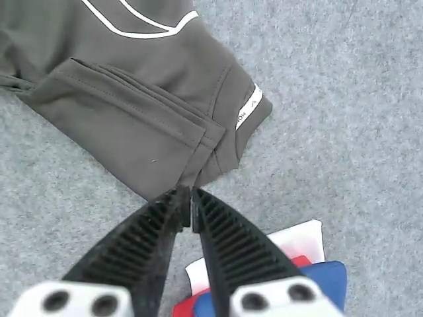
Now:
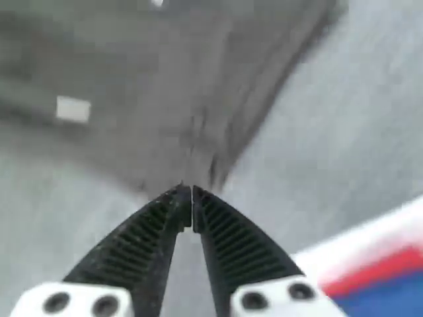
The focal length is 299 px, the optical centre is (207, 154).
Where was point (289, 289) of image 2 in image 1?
on the gripper
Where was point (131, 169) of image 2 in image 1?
[105, 168]
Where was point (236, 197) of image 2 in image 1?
hidden
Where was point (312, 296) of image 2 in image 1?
on the gripper
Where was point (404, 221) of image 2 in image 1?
[293, 238]
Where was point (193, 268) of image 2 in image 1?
hidden
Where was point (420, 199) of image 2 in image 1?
[304, 223]
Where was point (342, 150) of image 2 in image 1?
[258, 180]
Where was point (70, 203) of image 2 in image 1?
[45, 188]
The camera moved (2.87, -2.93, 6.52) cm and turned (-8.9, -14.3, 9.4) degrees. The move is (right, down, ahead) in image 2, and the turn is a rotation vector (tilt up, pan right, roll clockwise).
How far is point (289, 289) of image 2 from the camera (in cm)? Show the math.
In image 1: it moves with the camera, so can't triangulate
Estimated depth ≈ 7.7 cm
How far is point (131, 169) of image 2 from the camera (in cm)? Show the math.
In image 1: (105, 168)
Lens distortion: small
Corrected for the turn = (105, 168) rotated by (8.9, 14.3, -9.4) degrees = (183, 132)
Disparity in x = 183 - 131 = 52 px
Pixels from centre = 183 - 207 = -24 px
Depth = (focal length × move right - pixels from centre × move ahead) / disparity = (299 × 2.87 - (-24) × 6.52) / 52 = (858.13 - (-156.48)) / 52 = 1014.61 / 52 = 19.5 cm
